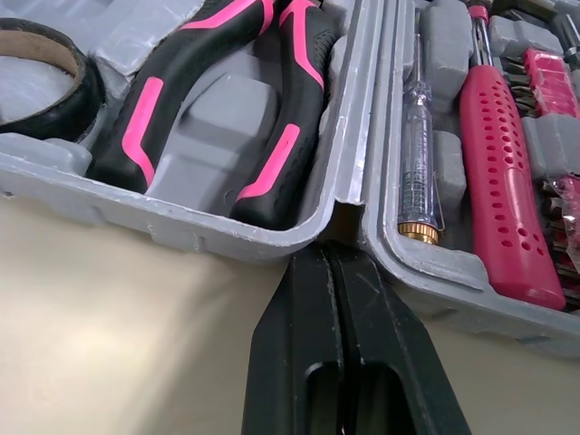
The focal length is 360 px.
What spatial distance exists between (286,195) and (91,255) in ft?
0.172

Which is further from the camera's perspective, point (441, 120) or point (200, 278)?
point (441, 120)

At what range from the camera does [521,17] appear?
17.4 centimetres

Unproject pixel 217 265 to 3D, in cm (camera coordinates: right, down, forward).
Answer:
(-2.1, 1.2, 9.6)

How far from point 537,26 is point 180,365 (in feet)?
0.706

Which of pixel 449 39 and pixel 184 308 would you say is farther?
pixel 449 39

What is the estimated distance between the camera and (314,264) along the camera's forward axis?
79 millimetres

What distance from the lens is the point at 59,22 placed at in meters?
0.117

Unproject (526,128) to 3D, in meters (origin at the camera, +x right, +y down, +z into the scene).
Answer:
(0.084, -0.033, 0.128)

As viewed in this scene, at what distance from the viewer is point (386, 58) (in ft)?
0.389

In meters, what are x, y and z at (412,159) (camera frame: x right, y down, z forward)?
(0.035, -0.018, 0.105)

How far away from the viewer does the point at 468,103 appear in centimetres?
12.8

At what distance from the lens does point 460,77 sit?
0.132 m

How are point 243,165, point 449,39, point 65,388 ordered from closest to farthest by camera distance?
1. point 65,388
2. point 243,165
3. point 449,39

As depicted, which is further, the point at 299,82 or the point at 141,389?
the point at 299,82

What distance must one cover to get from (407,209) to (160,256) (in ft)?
0.218

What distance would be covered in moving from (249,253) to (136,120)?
43 millimetres

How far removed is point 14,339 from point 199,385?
0.141ft

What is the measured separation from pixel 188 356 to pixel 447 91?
12.6 centimetres

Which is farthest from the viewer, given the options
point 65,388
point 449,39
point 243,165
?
point 449,39

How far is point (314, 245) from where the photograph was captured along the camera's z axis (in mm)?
86

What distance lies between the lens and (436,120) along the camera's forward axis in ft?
0.438

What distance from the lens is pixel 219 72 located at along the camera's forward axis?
0.384ft
